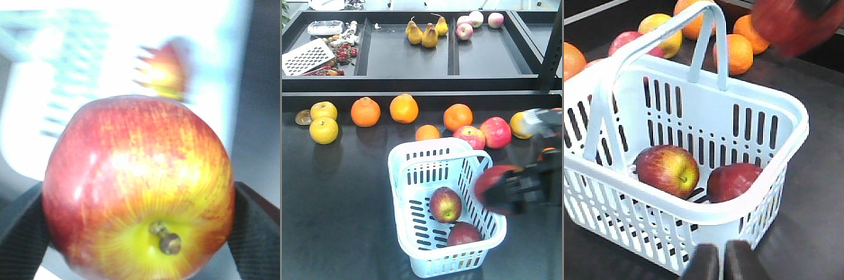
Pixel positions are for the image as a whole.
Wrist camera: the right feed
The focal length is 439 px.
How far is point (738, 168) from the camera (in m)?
0.511
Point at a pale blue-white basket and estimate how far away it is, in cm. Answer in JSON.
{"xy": [579, 181], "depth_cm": 44.5}
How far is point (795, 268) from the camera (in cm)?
48.9
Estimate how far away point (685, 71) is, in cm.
52.8
